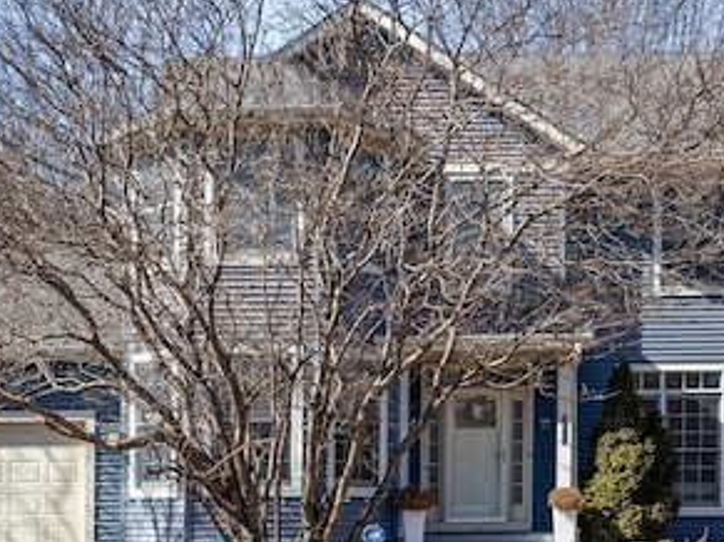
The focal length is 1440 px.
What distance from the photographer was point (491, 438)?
62.4ft

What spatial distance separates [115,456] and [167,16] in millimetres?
9258

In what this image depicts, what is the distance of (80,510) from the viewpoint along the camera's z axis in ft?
59.6

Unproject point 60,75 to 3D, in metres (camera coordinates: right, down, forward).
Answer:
(-2.00, -1.30, 9.49)

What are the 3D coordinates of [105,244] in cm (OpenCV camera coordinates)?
(-168, -17, 940)

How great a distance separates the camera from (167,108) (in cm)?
973

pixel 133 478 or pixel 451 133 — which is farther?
pixel 133 478

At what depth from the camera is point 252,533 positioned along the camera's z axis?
10138 millimetres

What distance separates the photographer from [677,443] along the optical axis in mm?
19004

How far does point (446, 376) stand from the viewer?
60.3 ft

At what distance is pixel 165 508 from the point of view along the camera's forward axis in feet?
57.9

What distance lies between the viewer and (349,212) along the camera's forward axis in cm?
1014

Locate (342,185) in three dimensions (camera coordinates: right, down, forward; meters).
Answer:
(-0.14, -0.60, 10.00)

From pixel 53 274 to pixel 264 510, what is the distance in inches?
102

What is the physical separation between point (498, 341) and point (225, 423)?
523 cm

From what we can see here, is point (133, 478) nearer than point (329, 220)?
No

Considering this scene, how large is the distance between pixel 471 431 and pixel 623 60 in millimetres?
8614

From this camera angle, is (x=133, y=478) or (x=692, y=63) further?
(x=133, y=478)

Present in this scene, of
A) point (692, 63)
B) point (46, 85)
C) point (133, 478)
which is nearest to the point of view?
point (46, 85)

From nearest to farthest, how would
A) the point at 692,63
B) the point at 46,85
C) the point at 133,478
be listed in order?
1. the point at 46,85
2. the point at 692,63
3. the point at 133,478

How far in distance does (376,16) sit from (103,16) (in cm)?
201

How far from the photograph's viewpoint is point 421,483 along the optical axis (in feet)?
60.9

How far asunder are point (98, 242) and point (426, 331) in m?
2.71
